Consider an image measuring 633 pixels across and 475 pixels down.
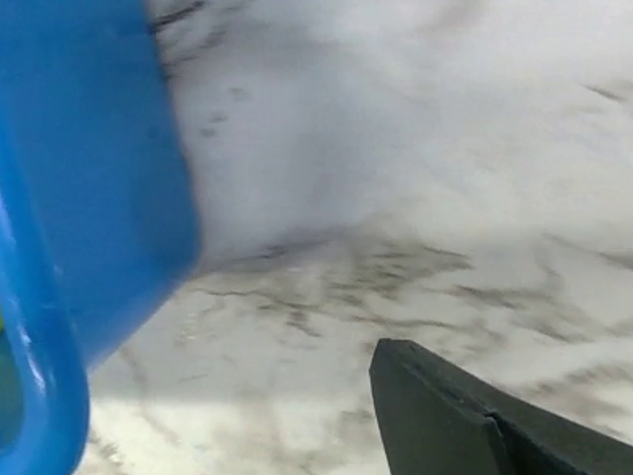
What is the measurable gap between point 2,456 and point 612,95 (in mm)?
199

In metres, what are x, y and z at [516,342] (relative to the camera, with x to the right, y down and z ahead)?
(0.065, 0.035, 0.245)

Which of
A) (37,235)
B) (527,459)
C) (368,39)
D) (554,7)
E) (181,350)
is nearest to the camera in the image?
(527,459)

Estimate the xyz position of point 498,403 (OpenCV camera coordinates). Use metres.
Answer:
(0.027, 0.025, 0.110)

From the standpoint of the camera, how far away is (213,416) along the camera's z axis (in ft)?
0.979

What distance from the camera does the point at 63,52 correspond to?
0.625 ft

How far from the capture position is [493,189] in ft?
0.776

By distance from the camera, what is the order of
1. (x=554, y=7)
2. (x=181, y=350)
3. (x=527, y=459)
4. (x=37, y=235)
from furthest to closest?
(x=181, y=350) → (x=554, y=7) → (x=37, y=235) → (x=527, y=459)

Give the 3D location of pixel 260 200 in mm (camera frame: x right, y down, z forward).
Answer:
(-22, -14, 267)

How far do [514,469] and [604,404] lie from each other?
16.5 cm

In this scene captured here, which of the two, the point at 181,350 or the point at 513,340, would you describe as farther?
the point at 181,350

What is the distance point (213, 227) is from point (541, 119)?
0.124 m

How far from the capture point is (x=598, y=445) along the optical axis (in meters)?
0.094

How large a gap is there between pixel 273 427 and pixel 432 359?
0.172 m

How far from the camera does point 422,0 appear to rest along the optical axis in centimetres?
23.1

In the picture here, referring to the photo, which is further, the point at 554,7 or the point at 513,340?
the point at 513,340

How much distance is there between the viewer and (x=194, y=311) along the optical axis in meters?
0.290

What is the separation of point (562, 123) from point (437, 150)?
0.038 meters

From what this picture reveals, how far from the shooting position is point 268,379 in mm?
284

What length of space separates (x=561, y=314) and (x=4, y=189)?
0.575ft

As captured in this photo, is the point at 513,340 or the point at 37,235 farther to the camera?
the point at 513,340

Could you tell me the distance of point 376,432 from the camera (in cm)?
27.2

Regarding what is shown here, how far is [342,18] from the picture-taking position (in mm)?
241
